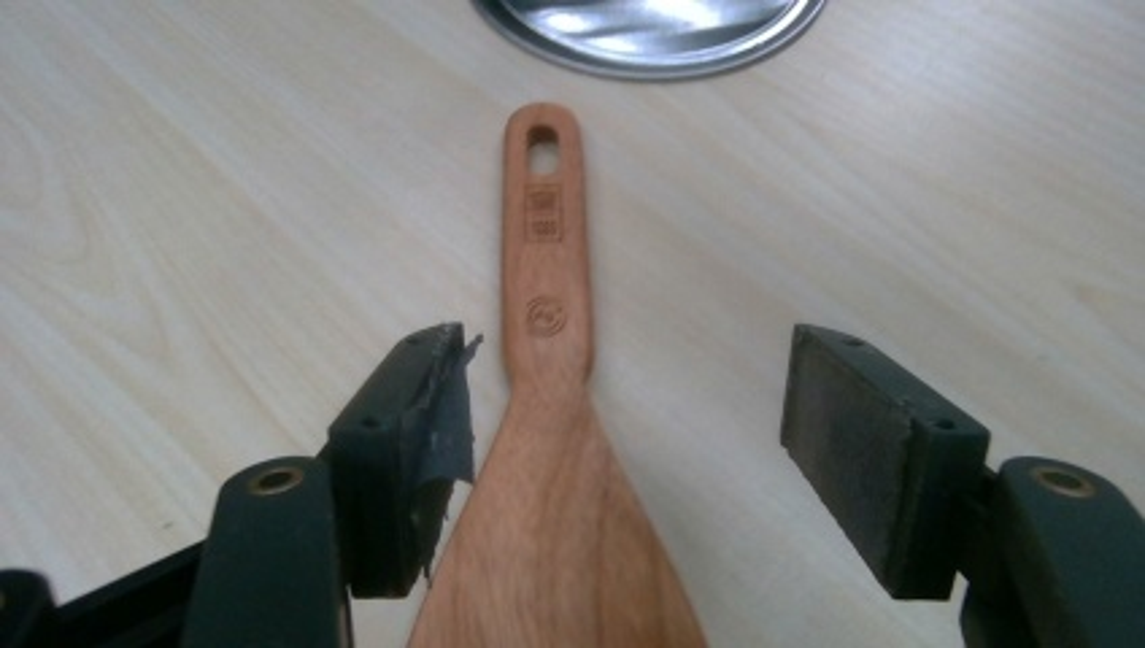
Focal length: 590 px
Set the gripper width for the handle: how wide is it?
Close to 0.9 in.
Who's closer to the camera, the wooden spatula or the handle?
Should be the wooden spatula.
What distance separates the wooden spatula located at (554, 576) from the handle located at (546, 295)?
roughly 2.8 in
